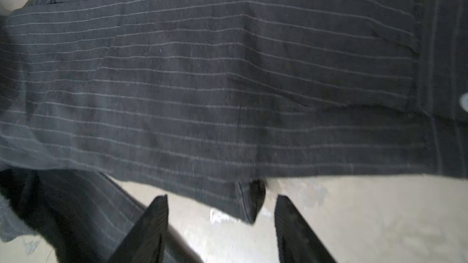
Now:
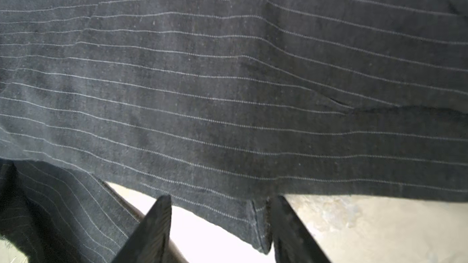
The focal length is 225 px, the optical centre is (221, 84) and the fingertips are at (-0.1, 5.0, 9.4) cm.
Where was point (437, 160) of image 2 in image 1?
[376, 145]
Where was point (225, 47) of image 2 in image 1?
[215, 67]
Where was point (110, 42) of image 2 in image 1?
[126, 67]
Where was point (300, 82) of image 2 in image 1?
[274, 91]
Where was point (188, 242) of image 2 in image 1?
[189, 224]
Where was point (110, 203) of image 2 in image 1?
[123, 203]
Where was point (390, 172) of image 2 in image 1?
[344, 156]
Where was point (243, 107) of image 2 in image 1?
[230, 111]
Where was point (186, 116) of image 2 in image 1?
[187, 121]
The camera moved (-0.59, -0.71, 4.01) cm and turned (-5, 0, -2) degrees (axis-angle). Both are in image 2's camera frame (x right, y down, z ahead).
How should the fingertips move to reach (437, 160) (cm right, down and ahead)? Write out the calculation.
Match in image 1: (376, 145)
Lens distortion: small
Corrected for the turn = (376, 145) rotated by (5, 0, 2) degrees = (371, 130)
Parallax in x = 371 - 437 = -66 px
Pixels from centre = 371 - 221 = 150 px
Depth = (focal length × move right - pixels from centre × move ahead) / parallax = (225 × (-0.59) - 150 × 4.01) / (-66) = (-132.75 - 601.5) / (-66) = -734.25 / (-66) = 11.1 cm
Right of the camera ≈ 10.7 cm
Down from the camera ≈ 3.6 cm
Offset = (right, down, depth) - fingertips = (10.7, 3.6, 11.1) - (-0.1, 5.0, 9.4) = (10.8, -1.4, 1.7) cm
Between the fingers? no
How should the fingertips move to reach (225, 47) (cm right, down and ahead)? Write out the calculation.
Match in image 1: (215, 67)
Lens distortion: small
Corrected for the turn = (215, 67) rotated by (5, 0, 2) degrees = (216, 47)
Parallax in x = 216 - 225 = -9 px, too small to triangulate
Depth ≈ 14.3 cm
Right of the camera ≈ 0.2 cm
Down from the camera ≈ -2.2 cm
Offset = (right, down, depth) - fingertips = (0.2, -2.2, 14.3) - (-0.1, 5.0, 9.4) = (0.3, -7.2, 4.9) cm
Between the fingers? no
